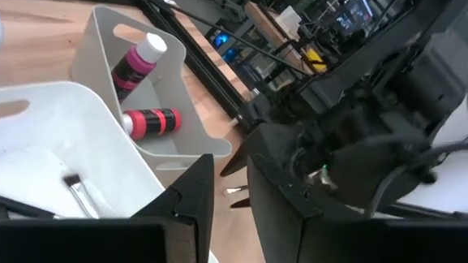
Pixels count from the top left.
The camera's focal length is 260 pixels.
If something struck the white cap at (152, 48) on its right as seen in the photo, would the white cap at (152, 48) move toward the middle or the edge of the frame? the edge
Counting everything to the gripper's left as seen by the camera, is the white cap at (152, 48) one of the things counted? yes
